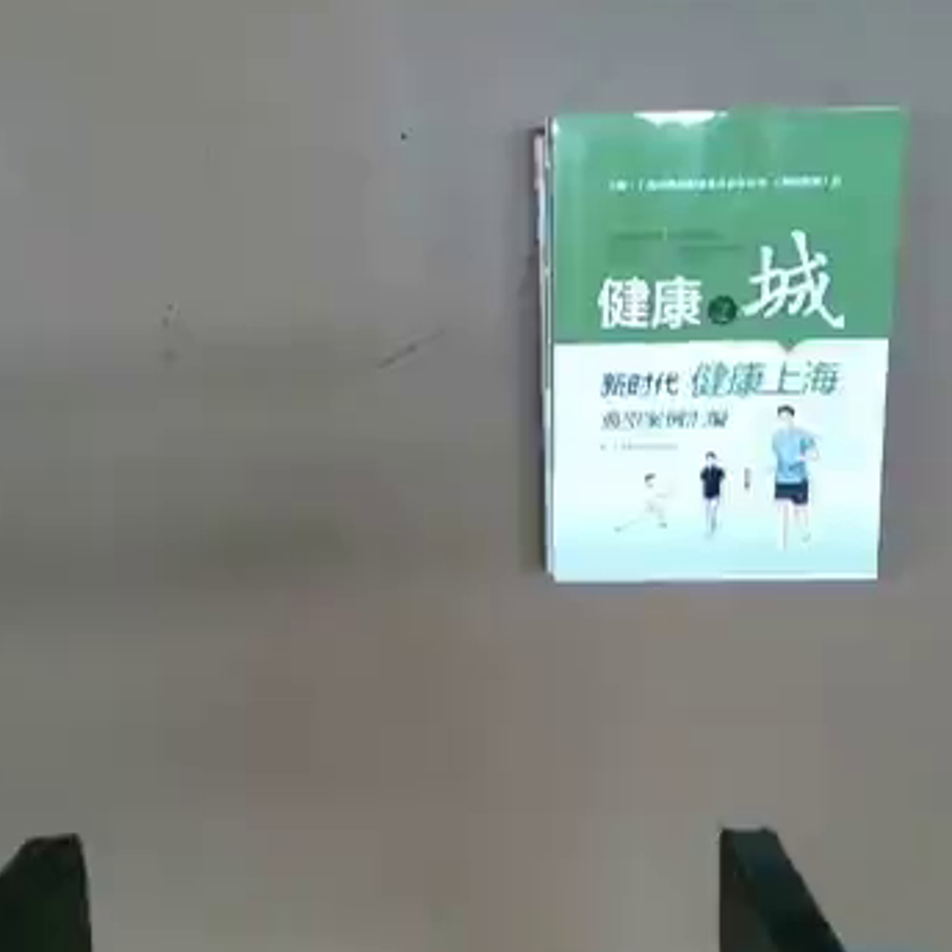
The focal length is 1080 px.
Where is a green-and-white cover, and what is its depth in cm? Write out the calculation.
Location: (718, 242)
Opposite edges: (720, 112), (720, 579)
Apparent size = 579 - 112 = 467 px
Physical size ~ 23.9 cm
Depth = focal length * physical size / apparent size = 1080 * 23.9 / 467 = 55.3 cm
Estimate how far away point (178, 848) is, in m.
0.65
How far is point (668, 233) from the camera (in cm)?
53.3
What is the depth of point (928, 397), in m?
0.59
